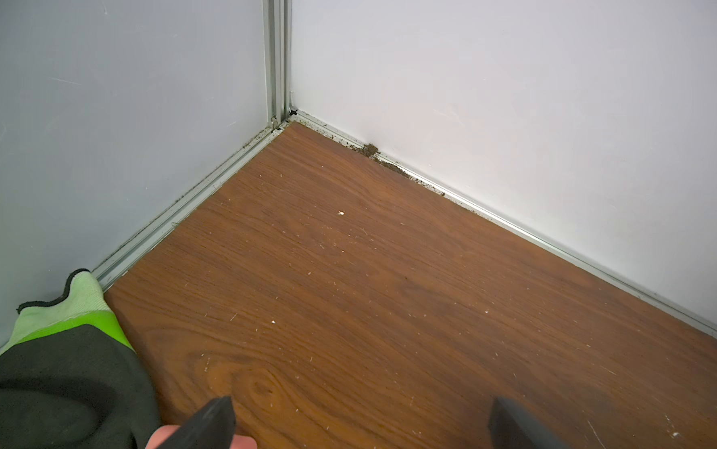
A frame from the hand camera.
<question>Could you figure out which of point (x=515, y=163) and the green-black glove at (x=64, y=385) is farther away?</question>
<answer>point (x=515, y=163)</answer>
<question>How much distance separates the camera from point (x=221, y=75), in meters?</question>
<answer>0.399 m</answer>
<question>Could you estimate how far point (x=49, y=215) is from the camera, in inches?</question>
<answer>10.3 in</answer>
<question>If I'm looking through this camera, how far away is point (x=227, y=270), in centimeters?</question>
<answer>31.2 cm</answer>
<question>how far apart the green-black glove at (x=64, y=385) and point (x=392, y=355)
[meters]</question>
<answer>0.296 m</answer>
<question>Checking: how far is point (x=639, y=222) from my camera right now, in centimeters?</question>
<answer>41.9 cm</answer>
